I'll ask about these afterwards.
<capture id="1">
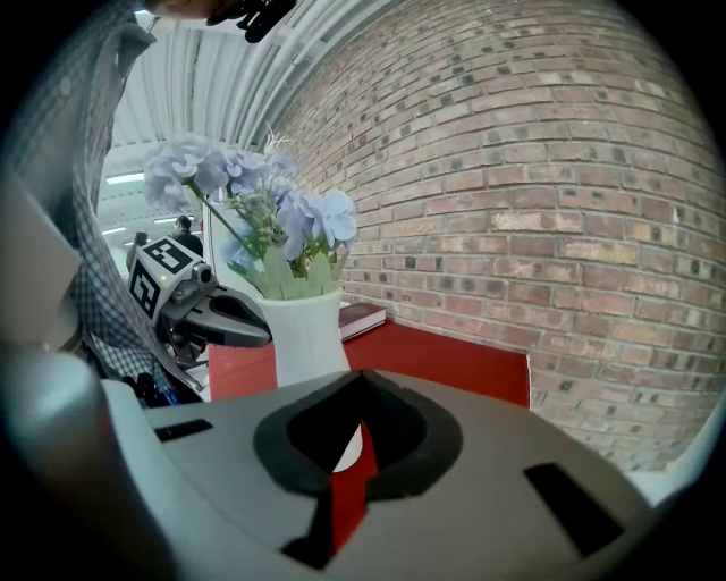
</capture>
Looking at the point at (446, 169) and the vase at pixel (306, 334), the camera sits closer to the vase at pixel (306, 334).
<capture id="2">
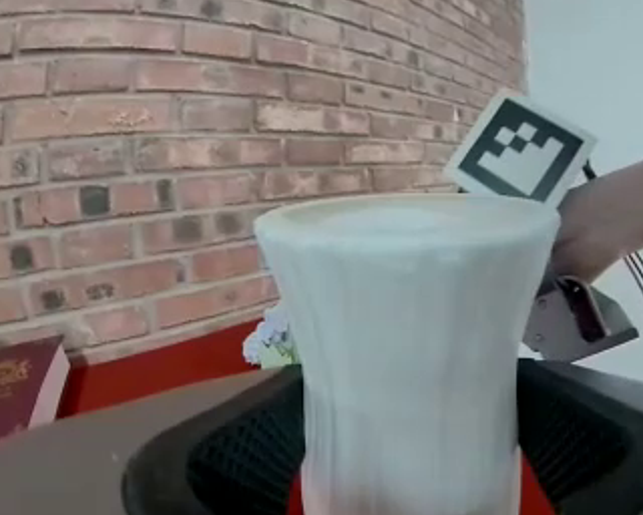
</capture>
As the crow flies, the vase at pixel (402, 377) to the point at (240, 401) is 0.040 meters.
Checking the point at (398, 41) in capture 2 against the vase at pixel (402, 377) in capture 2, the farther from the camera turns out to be the point at (398, 41) in capture 2.
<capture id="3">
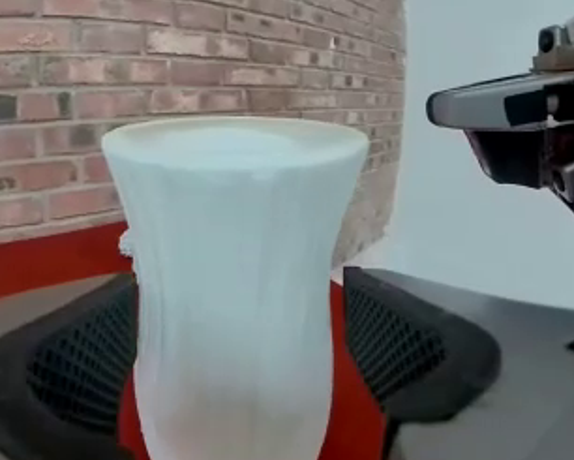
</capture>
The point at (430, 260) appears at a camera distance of 1.308 meters.
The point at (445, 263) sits 1.265 meters from the camera.
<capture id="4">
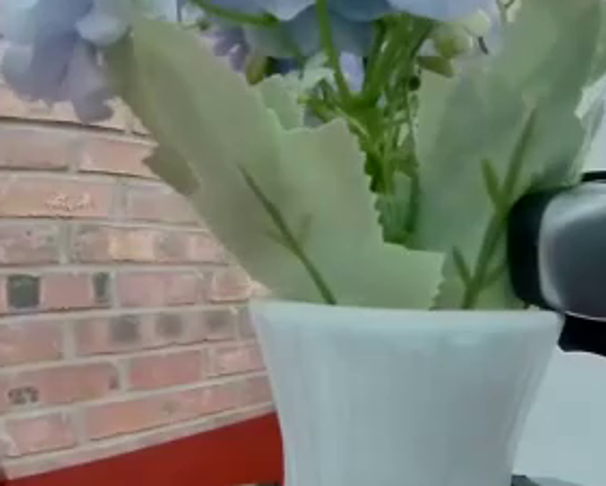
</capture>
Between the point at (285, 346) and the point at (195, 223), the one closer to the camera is the point at (285, 346).
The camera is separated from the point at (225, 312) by 0.517 meters.
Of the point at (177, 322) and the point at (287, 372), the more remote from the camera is the point at (177, 322).
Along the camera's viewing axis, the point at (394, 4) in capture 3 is 0.854 meters out.
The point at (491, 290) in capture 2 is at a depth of 0.054 meters.
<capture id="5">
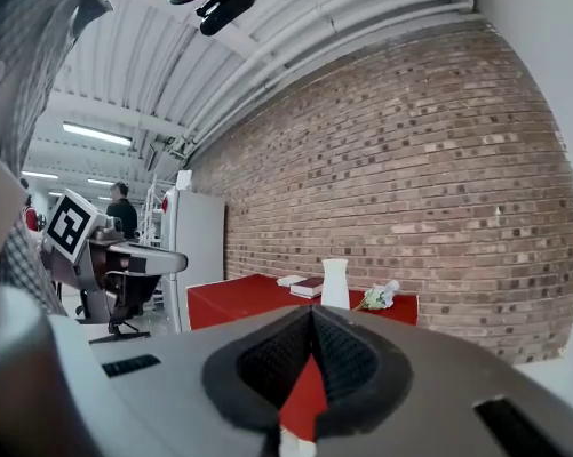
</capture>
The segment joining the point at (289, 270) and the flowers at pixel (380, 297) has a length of 0.729 meters.
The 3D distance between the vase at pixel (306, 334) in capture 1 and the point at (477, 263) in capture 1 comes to 0.464 meters.
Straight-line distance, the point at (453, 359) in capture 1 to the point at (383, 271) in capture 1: 0.385 meters.
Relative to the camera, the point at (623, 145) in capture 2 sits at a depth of 0.664 meters.
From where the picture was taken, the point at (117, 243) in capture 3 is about 0.435 meters away.
